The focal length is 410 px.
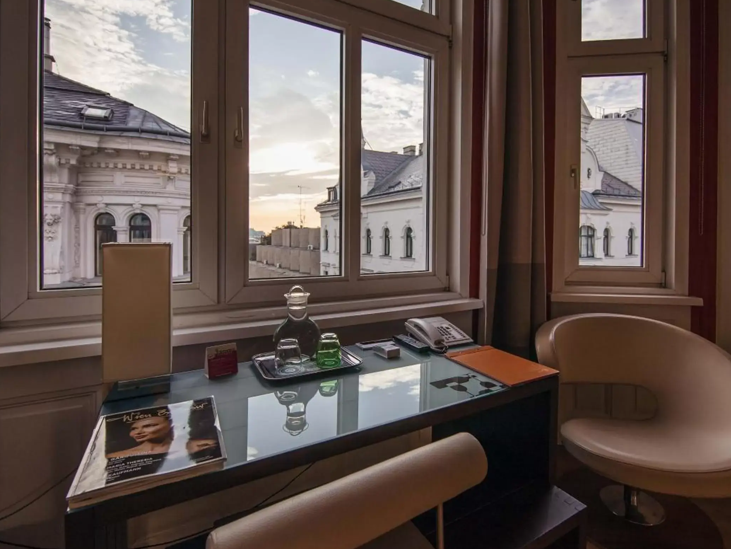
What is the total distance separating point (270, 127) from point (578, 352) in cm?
155

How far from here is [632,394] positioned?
2.00m

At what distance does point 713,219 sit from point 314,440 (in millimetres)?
2274

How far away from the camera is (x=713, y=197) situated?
199 cm

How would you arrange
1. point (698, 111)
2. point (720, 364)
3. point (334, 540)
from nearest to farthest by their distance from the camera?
point (334, 540)
point (720, 364)
point (698, 111)

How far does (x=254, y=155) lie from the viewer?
5.15ft

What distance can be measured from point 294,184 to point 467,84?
959 millimetres

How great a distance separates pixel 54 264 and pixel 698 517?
2533mm

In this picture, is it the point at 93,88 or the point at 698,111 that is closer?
the point at 93,88

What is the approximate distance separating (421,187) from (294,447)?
1504 millimetres

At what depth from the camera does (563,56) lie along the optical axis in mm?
2088

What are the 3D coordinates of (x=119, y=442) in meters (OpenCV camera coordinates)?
(-0.47, 0.32, 0.80)

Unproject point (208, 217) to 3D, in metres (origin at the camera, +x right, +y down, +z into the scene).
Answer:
(-0.54, -0.19, 1.47)

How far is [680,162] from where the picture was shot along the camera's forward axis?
2010mm

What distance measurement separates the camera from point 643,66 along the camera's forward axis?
2084mm

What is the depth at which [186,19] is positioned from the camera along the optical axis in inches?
57.9

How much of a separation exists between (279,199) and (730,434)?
1837 mm

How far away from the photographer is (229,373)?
119 cm

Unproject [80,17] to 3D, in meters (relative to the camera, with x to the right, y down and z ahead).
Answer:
(-0.88, -0.79, 1.35)

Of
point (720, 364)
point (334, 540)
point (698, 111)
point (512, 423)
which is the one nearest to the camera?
point (334, 540)

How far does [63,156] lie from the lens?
52.9 inches

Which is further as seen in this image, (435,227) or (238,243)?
(435,227)

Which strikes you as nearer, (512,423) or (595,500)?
(512,423)
